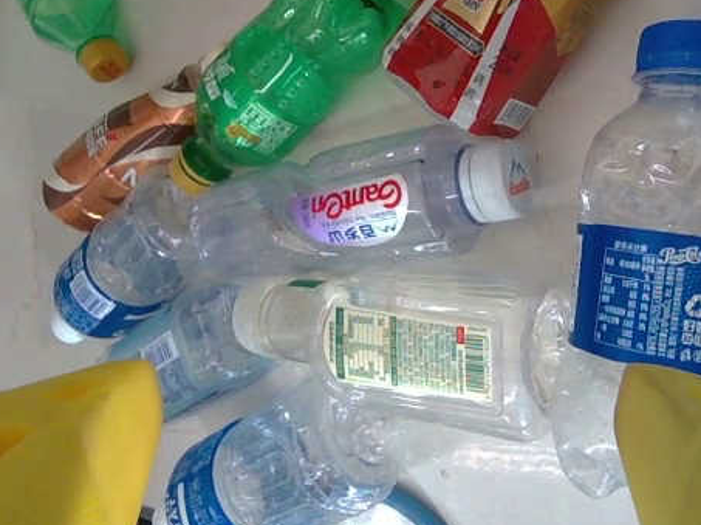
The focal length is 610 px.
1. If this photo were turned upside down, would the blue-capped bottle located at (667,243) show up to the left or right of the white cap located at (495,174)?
Left.
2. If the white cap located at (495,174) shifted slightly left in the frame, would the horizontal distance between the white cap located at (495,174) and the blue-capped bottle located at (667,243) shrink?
No.
